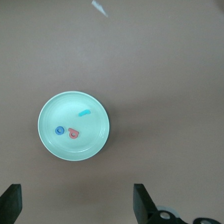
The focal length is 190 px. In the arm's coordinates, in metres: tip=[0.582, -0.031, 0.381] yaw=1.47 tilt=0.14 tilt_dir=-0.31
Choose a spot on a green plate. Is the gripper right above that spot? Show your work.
Green plate: at (52, 111)
Going straight down, the gripper lands at: (90, 107)
Gap right in the image ≈ -0.108 m
Gap up in the image ≈ -0.009 m
Image right, in the arm's axes = (cos(yaw), sin(yaw)) = (cos(1.47), sin(1.47)) = (0.101, 0.995)
Image up, in the arm's axes = (-sin(yaw), cos(yaw)) = (-0.995, 0.101)
Move = gap right · image right + gap up · image up = -0.108 · (0.101, 0.995) + (-0.009) · (-0.995, 0.101) = (-0.002, -0.108) m
New position = tip + move = (0.582, -0.031) + (-0.002, -0.108) = (0.580, -0.139) m
Length of the move = √((-0.002)² + (-0.108)²) = 0.108 m
Lined up (within 0.02 m)? 0.108 ≥ 0.02, so no
